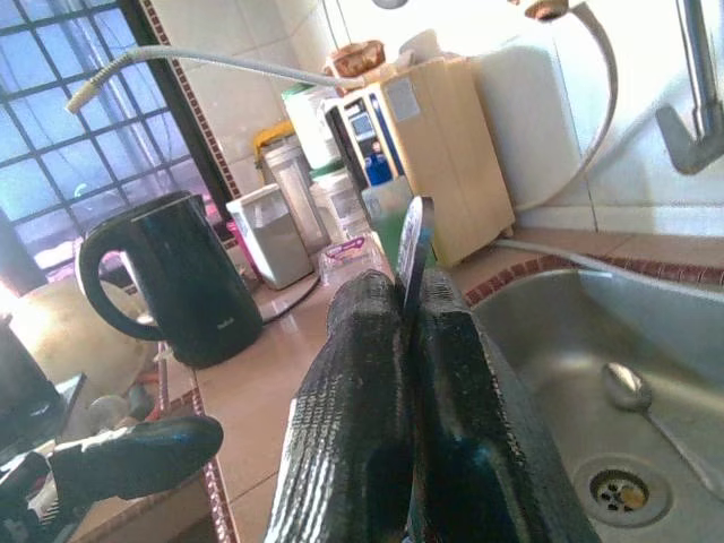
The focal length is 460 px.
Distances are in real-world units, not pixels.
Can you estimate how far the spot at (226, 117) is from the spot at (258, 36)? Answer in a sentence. The Euclidean distance from the spot at (258, 36) to the spot at (226, 117) measures 20.7 centimeters.
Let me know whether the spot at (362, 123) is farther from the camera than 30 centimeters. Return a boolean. true
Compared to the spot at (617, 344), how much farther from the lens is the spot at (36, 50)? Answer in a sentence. Along the optical axis, the spot at (36, 50) lies beyond the spot at (617, 344) by 48.0 centimeters.
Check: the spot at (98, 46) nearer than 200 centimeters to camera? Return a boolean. true
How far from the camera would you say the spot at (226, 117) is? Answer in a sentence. The z-distance from the camera to the spot at (226, 117) is 108.3 centimeters.
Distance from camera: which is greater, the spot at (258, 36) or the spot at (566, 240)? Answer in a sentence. As for the spot at (258, 36) and the spot at (566, 240), the farther away is the spot at (258, 36).
